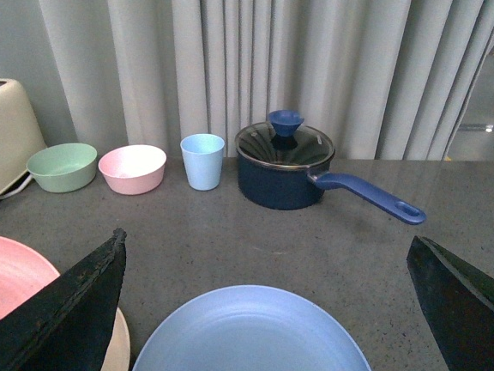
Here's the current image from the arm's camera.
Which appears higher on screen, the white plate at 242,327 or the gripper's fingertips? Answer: The gripper's fingertips are higher in the camera image.
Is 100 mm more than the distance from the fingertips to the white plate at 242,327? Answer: Nope
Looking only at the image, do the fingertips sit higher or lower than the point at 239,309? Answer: In the image, the fingertips appear higher than the point at 239,309.
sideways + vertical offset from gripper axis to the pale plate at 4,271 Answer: 238 mm to the left and 186 mm down in the tool frame.
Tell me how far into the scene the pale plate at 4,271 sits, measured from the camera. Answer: Its depth is about 335 mm.
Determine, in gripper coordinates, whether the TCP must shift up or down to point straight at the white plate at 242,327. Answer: In the gripper's frame, the vertical direction toward the white plate at 242,327 is down.
